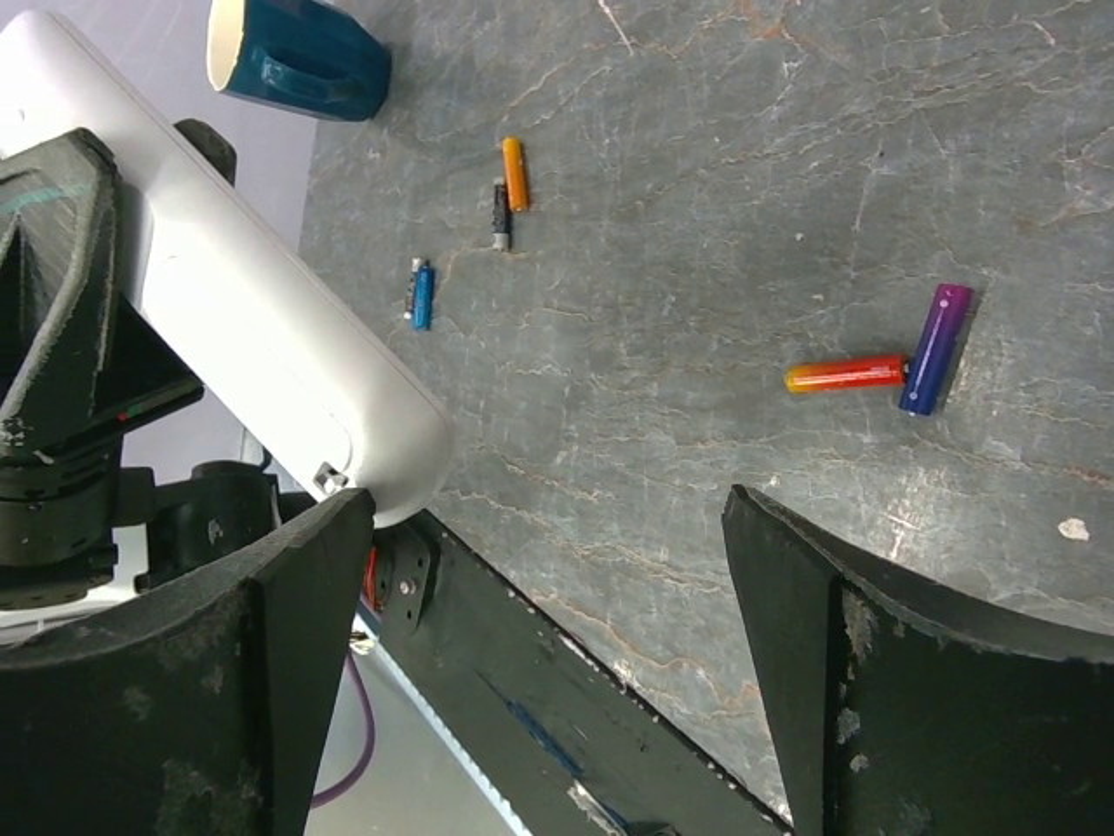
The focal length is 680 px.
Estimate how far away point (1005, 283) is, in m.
0.212
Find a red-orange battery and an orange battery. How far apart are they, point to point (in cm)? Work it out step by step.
Red-orange battery: at (888, 370), depth ~ 23.0 cm
Orange battery: at (512, 147), depth ~ 39.0 cm
Gap across the image ~ 19.6 cm
Depth gap = 39.0 - 23.0 = 16.0 cm
Straight-line distance = sqrt(gap across the image**2 + depth gap**2) = sqrt(19.6**2 + 16.0**2) = 25.3 cm
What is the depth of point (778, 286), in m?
0.271
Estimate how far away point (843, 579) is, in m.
0.093
